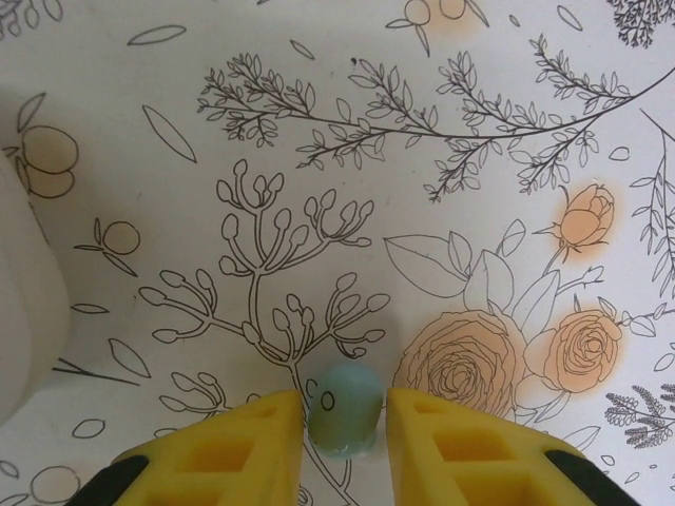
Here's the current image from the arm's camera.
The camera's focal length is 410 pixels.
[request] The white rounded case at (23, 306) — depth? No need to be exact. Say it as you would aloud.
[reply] six centimetres
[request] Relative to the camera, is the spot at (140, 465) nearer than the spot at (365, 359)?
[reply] yep
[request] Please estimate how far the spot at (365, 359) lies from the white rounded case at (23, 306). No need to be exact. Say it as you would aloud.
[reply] seven centimetres
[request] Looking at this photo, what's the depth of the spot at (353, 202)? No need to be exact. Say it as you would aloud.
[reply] nine centimetres
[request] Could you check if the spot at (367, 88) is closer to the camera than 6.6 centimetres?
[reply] nope
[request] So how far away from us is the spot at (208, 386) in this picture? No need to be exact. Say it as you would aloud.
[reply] nine centimetres
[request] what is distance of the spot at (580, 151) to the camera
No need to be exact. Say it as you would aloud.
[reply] eleven centimetres
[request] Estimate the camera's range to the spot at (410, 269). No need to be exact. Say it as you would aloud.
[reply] ten centimetres
